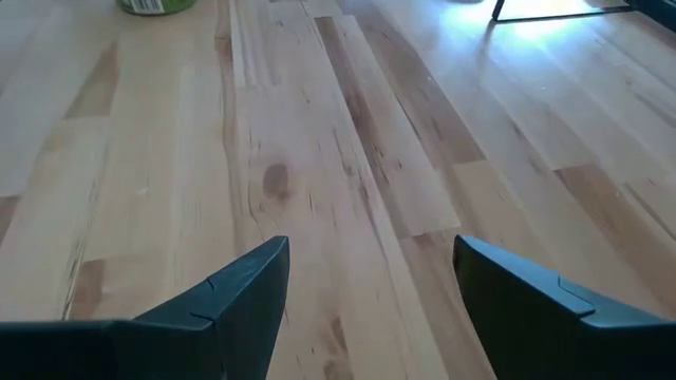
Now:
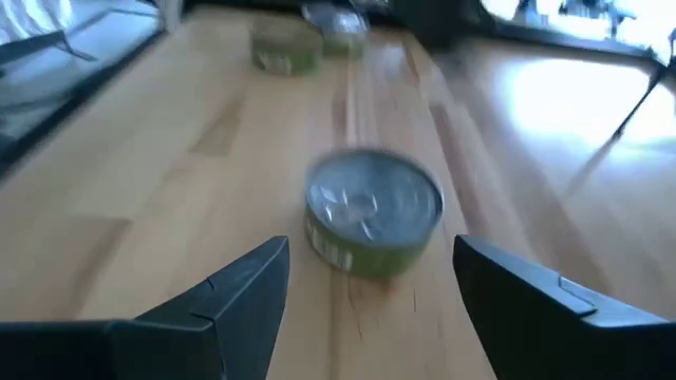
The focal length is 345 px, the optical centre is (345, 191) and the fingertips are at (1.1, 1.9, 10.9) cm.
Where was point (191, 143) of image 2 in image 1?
[66, 106]
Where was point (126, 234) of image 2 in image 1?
[17, 212]
